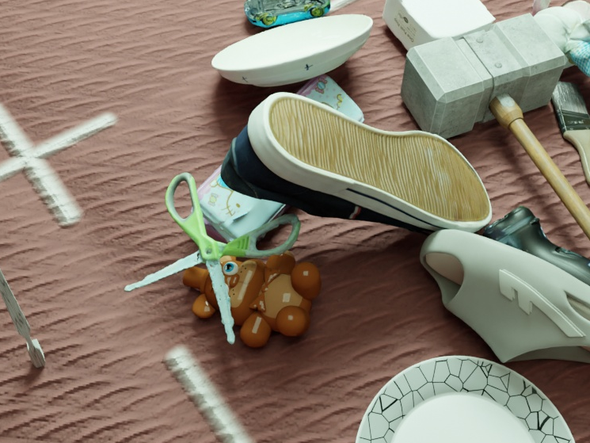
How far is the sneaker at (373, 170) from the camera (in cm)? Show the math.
Opposite edges: (231, 141), (491, 215)
Actual size across the line of sight ~ 25.4 cm
Apparent size = sqrt((491 - 231)**2 + (215 - 141)**2) = 270 px
Focal length ~ 730 px
Distance from the camera = focal length * actual size / apparent size = 730 * 25.4 / 270 = 68.7 cm
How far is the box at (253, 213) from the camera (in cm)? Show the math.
Opposite edges: (208, 233), (350, 97)
Actual size across the line of sight ~ 20.3 cm
Apparent size = sqrt((350 - 208)**2 + (233 - 97)**2) = 197 px
Distance from the camera = focal length * actual size / apparent size = 730 * 20.3 / 197 = 75.2 cm
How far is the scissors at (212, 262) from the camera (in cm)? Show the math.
Opposite edges: (294, 214), (228, 343)
Actual size across the line of sight ~ 12.9 cm
Apparent size = sqrt((294 - 228)**2 + (343 - 214)**2) = 145 px
Distance from the camera = focal length * actual size / apparent size = 730 * 12.9 / 145 = 64.9 cm
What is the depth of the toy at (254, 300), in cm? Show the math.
Opposite edges: (182, 282), (321, 282)
Actual size across the line of sight ~ 12.6 cm
Apparent size = 321 - 182 = 139 px
Distance from the camera = focal length * actual size / apparent size = 730 * 12.6 / 139 = 66.2 cm
